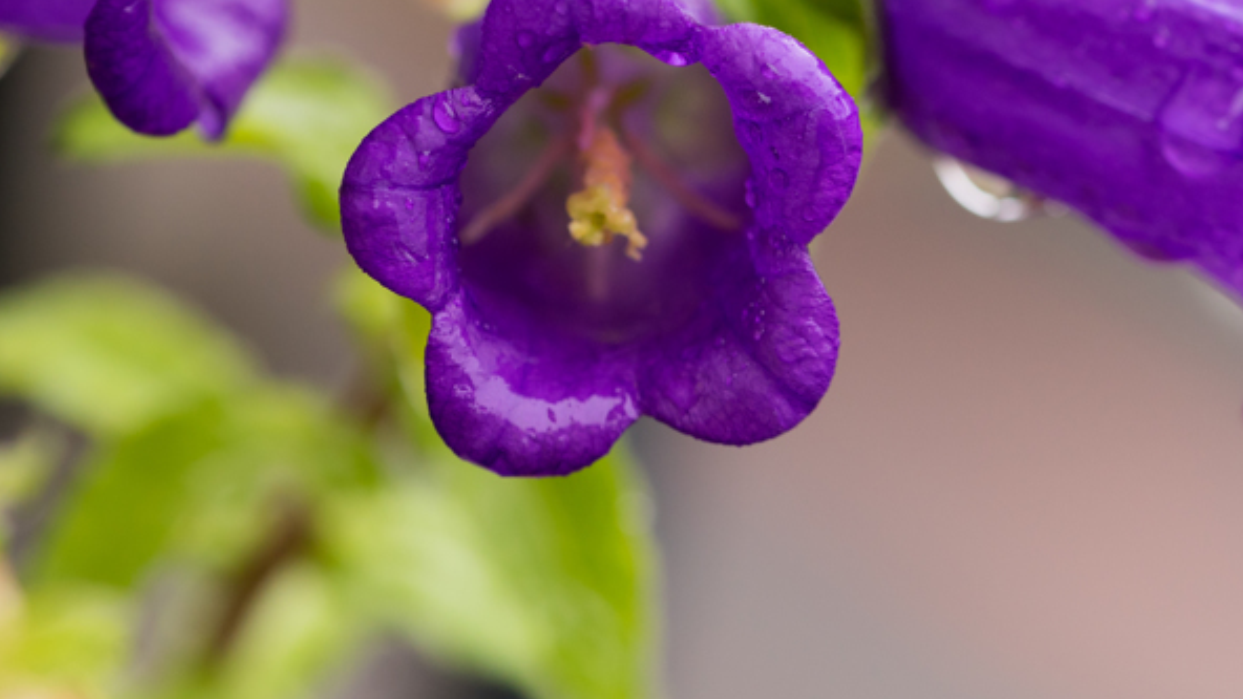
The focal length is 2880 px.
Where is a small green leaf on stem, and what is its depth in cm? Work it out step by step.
Position in the image: (261, 126)
Edges: (59, 145), (395, 106)
Apparent size = √((395 − 59)² + (145 − 106)²) = 338 px
True size ≈ 3.1 cm
Depth = focal length × true size / apparent size = 2880 × 3.1 / 338 = 26.4 cm
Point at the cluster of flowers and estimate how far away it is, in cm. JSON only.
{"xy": [588, 95], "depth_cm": 21.5}
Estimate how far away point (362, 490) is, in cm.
29.0
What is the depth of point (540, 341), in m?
0.19
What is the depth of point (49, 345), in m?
0.34
